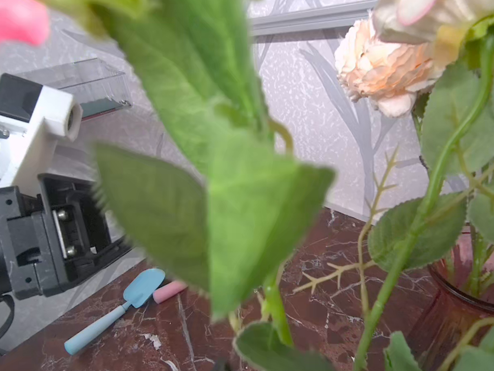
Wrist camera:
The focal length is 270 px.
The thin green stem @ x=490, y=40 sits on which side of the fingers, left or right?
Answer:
right
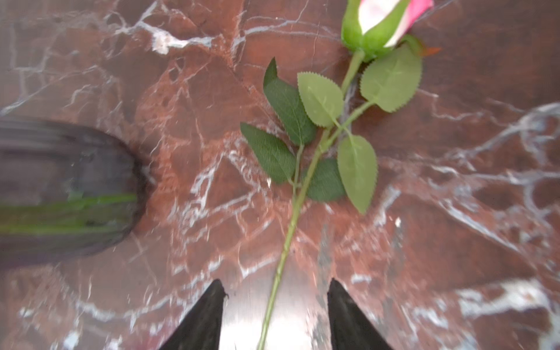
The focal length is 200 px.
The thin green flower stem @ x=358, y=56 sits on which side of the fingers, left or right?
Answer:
right
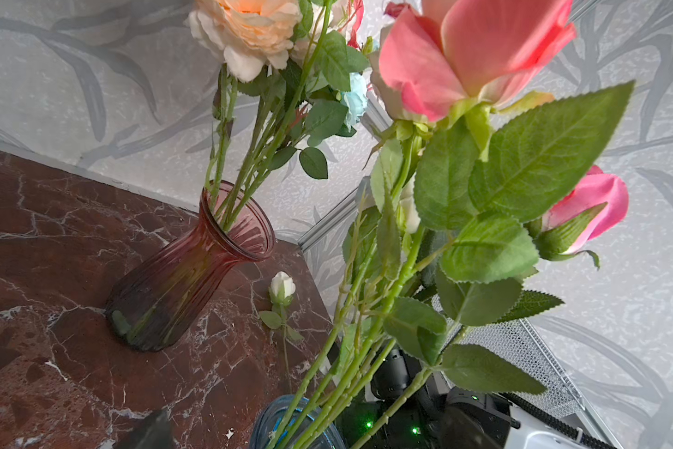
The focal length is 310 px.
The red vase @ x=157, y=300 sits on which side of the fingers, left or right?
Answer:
left
